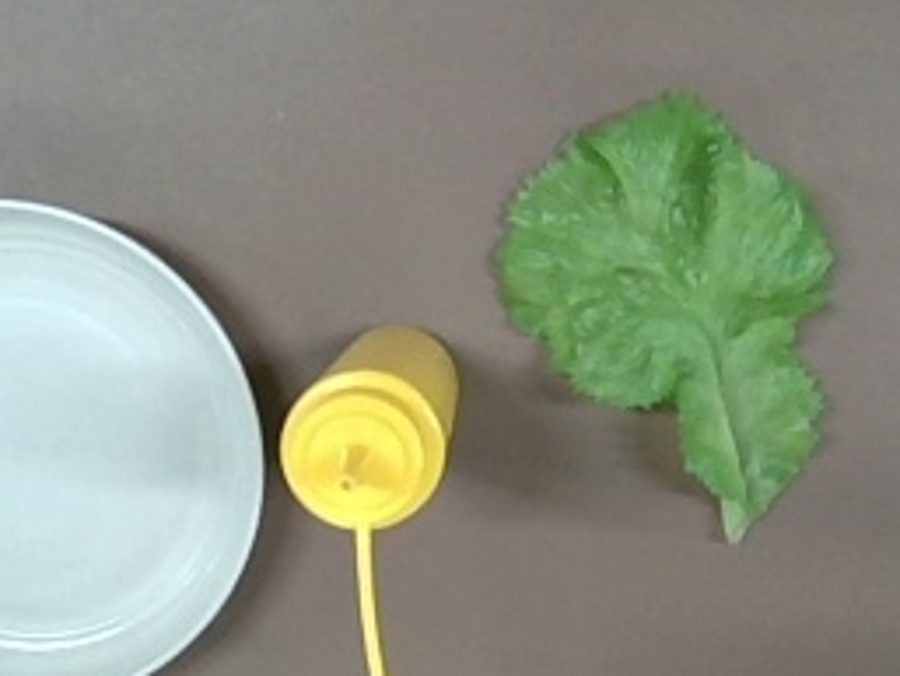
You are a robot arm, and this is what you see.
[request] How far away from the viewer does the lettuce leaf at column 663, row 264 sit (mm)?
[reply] 512 mm
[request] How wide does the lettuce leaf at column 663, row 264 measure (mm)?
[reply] 144 mm
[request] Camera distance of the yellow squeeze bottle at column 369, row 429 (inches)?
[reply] 15.0 in
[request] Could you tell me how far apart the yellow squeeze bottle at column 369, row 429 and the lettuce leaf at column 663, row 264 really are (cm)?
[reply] 17.0 cm
